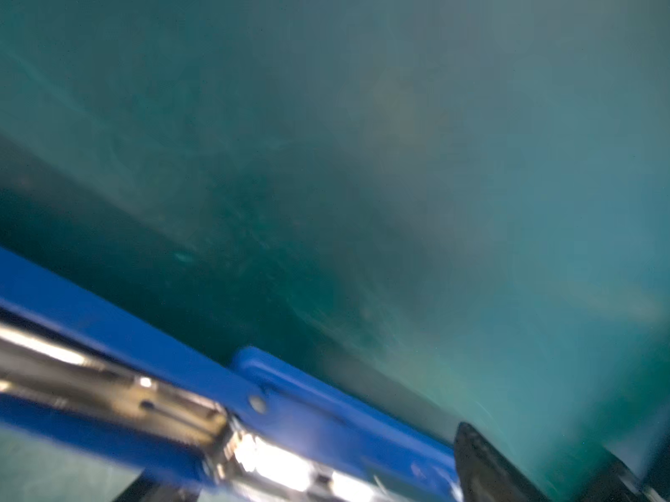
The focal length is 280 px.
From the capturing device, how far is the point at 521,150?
108 mm

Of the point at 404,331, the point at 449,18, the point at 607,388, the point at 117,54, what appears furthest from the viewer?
the point at 607,388

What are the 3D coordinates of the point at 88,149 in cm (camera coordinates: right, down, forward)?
(-6.1, -2.3, 7.0)

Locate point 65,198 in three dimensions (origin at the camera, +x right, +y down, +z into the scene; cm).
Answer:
(-6.8, -1.2, 7.0)

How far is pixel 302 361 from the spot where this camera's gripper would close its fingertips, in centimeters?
2.3

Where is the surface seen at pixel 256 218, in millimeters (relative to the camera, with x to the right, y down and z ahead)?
(-24, -9, 85)

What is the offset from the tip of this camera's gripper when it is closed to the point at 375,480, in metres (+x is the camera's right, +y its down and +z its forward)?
(0.017, 0.018, 0.003)

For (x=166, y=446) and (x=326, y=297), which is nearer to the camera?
(x=166, y=446)

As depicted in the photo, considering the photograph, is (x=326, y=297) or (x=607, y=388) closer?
(x=326, y=297)

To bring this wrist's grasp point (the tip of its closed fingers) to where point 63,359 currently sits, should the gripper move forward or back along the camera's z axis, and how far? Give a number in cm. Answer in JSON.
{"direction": "back", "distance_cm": 2.9}

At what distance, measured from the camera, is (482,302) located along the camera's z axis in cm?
11.8

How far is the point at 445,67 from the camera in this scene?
9.3 cm

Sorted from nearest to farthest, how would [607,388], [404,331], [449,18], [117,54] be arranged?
[117,54], [449,18], [404,331], [607,388]

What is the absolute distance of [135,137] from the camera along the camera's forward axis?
0.07m

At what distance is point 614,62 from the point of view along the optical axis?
0.11m

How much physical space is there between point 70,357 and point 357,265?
0.262 feet

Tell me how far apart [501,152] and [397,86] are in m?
0.05

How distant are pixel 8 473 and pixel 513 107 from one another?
0.646 feet

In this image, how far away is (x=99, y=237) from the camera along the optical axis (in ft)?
0.24

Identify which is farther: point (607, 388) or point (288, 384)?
point (607, 388)

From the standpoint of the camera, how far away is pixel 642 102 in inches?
4.68

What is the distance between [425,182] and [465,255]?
33 millimetres

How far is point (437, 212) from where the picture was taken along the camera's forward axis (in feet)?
0.34

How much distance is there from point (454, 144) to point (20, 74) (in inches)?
4.59

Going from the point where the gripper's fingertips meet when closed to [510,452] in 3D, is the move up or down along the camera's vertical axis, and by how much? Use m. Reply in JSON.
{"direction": "down", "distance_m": 0.045}

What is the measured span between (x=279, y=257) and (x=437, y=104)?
69 millimetres

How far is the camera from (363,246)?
0.320 ft
